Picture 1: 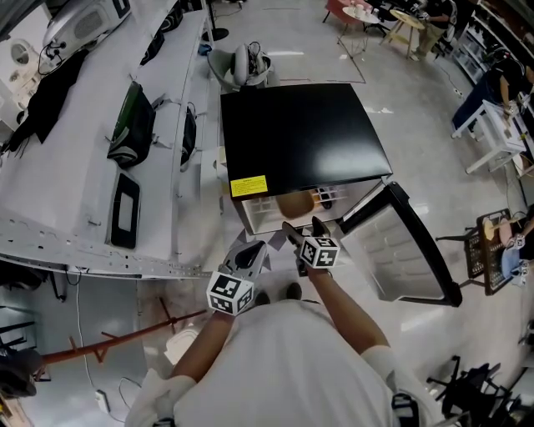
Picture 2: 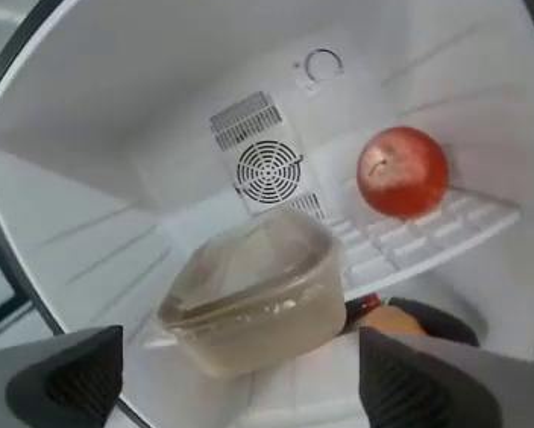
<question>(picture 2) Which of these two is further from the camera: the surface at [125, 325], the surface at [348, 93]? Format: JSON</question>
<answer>{"answer": "surface at [348, 93]"}</answer>
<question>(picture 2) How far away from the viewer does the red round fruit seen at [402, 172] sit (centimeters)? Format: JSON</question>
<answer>{"answer_cm": 17}</answer>
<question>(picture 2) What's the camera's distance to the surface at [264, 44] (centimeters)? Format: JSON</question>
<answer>{"answer_cm": 24}</answer>
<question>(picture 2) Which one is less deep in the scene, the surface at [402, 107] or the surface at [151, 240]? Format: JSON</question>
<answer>{"answer": "surface at [402, 107]"}</answer>
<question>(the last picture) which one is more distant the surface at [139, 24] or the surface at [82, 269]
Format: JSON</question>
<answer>{"answer": "surface at [82, 269]"}</answer>
